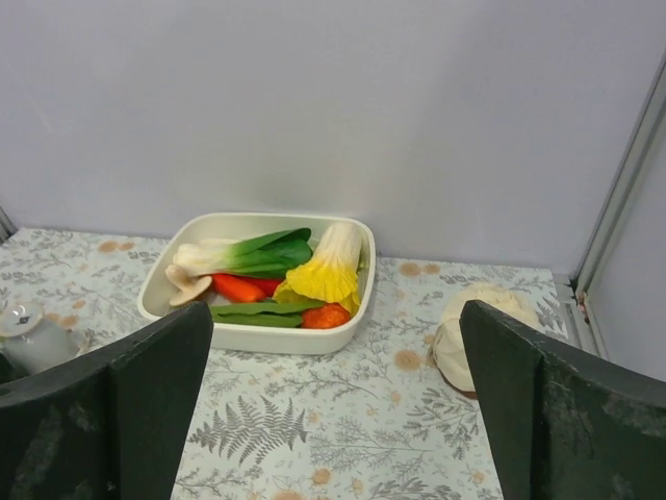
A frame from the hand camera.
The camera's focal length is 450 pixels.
From the lens, the point at (334, 139) is about 28.7 inches away.
From the lens, the point at (502, 436) is about 4.5 inches away.
From the lens, the point at (74, 396) is about 3.0 inches away.
From the lens, the point at (281, 186) is about 31.8 inches away.
